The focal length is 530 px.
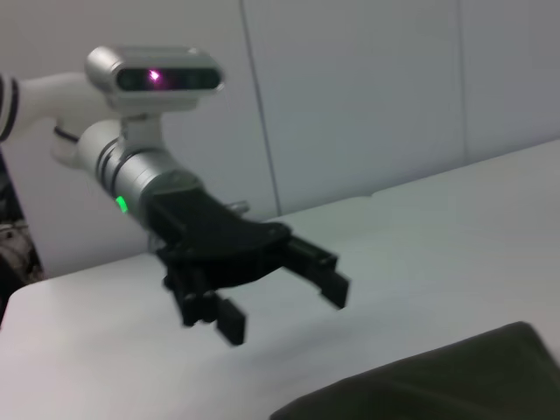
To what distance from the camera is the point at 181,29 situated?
801mm

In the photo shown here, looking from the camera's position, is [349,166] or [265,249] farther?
[349,166]

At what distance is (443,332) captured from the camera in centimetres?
51.2

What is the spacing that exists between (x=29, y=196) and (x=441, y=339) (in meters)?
0.641

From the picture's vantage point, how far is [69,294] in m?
0.761

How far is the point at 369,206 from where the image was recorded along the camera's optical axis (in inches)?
35.18

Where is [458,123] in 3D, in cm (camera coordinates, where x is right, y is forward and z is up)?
(32.4, 100.2, 16.5)

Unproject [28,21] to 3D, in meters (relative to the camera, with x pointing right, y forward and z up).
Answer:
(-0.354, 0.736, 0.262)

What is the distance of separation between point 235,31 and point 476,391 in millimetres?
626

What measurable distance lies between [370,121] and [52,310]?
0.595 metres

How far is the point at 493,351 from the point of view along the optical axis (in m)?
0.471

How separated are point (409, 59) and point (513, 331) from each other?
579mm

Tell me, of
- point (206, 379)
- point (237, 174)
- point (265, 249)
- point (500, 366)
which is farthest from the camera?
point (237, 174)

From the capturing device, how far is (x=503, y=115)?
40.37 inches

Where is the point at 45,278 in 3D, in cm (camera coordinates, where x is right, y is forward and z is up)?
(-38.8, 86.5, -10.8)

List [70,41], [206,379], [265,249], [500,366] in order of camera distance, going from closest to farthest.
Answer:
[265,249] < [500,366] < [206,379] < [70,41]

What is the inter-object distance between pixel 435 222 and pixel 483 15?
0.419 meters

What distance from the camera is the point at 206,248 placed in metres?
0.376

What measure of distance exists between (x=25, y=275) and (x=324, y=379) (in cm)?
183.7

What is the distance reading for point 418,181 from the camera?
0.977 metres

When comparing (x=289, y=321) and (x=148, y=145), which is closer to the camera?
(x=148, y=145)

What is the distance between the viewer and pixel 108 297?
28.65 inches

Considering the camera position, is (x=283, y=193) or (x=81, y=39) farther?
(x=283, y=193)
